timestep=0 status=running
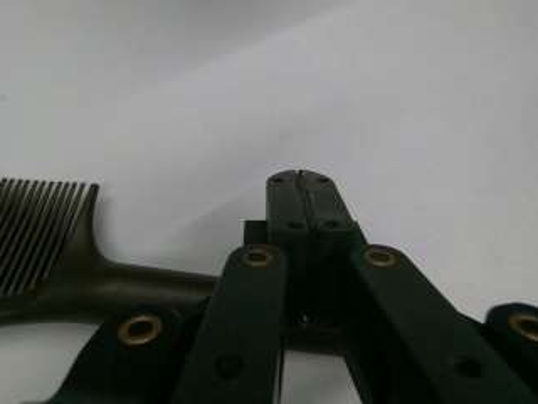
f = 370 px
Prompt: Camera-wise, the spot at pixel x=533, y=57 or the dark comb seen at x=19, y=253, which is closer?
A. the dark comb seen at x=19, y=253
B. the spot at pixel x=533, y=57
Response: A

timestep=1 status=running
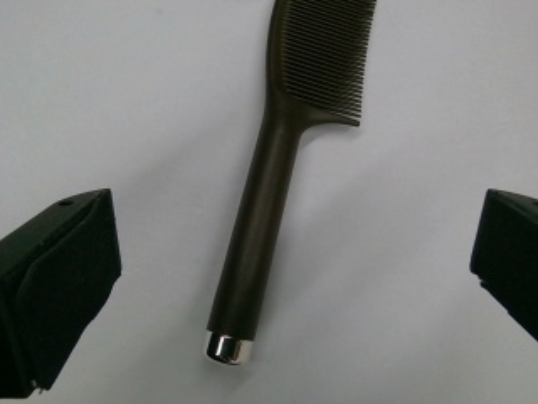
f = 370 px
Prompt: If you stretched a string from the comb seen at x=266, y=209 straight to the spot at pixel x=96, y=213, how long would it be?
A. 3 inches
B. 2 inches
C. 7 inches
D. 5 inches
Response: A

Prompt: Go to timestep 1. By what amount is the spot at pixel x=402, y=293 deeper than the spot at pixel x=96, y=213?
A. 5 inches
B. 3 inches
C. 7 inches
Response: B

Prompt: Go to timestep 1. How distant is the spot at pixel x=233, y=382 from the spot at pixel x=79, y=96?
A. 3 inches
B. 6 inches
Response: B

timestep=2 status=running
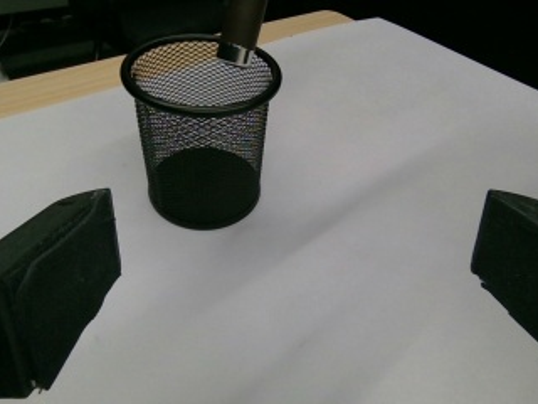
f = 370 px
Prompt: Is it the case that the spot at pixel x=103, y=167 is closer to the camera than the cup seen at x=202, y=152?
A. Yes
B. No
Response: B

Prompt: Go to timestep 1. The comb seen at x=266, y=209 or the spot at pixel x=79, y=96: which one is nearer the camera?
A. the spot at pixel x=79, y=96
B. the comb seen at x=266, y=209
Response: B

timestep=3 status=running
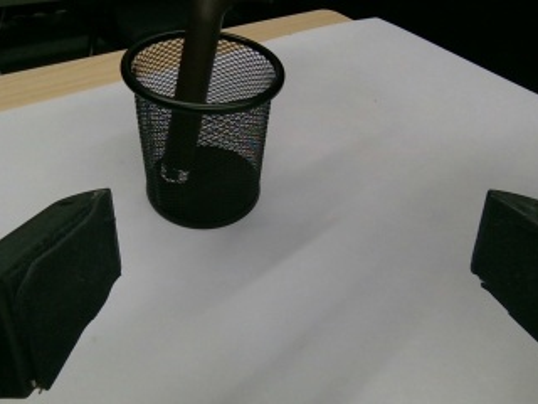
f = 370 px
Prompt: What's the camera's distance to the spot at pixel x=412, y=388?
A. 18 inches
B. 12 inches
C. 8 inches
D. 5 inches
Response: C

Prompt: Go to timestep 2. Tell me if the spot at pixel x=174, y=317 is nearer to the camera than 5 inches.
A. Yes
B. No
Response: B

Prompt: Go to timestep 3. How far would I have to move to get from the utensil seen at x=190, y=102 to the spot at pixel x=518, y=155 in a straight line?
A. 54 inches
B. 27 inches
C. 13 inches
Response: C

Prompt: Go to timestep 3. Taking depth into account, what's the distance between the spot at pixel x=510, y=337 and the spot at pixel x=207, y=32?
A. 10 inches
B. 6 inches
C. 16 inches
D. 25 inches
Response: A

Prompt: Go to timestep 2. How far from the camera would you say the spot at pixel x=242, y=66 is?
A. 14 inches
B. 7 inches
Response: B

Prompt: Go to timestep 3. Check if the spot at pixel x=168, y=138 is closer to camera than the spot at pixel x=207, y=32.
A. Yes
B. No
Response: B

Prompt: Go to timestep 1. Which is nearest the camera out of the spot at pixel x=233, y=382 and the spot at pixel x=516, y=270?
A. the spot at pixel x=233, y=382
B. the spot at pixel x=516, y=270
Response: B

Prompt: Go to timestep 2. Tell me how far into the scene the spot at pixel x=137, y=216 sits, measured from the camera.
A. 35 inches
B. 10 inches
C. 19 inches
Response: B

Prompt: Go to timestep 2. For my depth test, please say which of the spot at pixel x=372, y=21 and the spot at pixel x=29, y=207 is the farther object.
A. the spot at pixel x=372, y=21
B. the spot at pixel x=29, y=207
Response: A

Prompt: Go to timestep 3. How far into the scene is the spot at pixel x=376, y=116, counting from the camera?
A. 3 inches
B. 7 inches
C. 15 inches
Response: C

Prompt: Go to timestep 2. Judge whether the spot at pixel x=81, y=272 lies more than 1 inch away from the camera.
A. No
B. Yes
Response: B

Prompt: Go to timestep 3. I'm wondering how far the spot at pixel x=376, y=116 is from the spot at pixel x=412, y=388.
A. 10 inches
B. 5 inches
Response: A

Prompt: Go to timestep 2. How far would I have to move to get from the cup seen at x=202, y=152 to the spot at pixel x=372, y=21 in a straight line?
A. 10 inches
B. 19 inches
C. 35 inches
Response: B

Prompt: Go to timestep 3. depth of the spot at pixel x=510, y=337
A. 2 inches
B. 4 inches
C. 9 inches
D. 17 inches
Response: C

